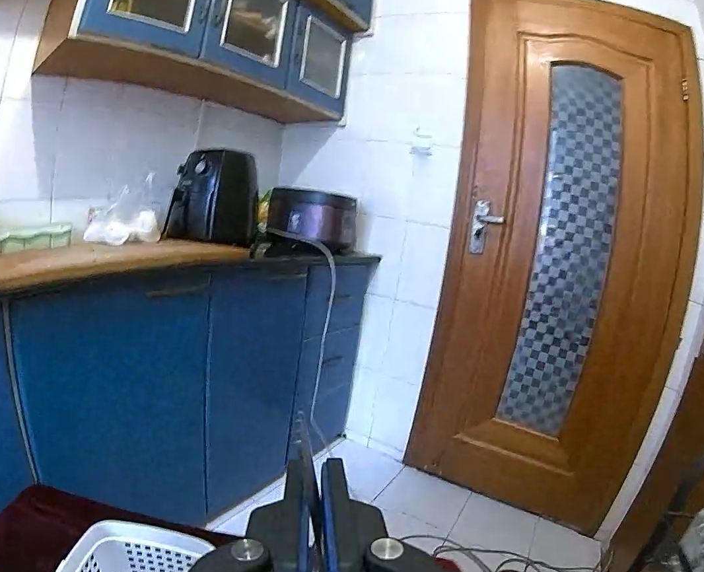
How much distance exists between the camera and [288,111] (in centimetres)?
145.7

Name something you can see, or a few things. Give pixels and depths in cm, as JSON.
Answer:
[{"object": "white perforated basket", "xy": [125, 561], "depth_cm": 25.9}, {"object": "wooden door", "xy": [574, 253], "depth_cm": 118.3}, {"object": "dark red cloth", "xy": [59, 521], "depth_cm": 31.7}]

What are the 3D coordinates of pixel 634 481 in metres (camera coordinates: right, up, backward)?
(1.014, -0.599, -1.032)

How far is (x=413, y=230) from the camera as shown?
1469 mm

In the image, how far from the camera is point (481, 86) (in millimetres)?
1262

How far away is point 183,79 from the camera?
105.1 centimetres

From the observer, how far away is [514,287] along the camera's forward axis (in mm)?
1279

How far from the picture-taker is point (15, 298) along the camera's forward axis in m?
0.488

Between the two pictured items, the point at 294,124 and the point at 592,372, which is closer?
the point at 592,372

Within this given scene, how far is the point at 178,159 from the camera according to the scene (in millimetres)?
1272

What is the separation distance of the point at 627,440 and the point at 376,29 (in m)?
1.805

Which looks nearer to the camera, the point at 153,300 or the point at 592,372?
the point at 153,300

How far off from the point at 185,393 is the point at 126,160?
2.535 ft

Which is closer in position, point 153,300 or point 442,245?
point 153,300

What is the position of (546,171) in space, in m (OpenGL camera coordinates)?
(0.641, 0.403, -1.199)

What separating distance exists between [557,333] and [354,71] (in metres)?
1.256

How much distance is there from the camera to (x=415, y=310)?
1.486 m

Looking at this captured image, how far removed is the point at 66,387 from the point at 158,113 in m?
0.970
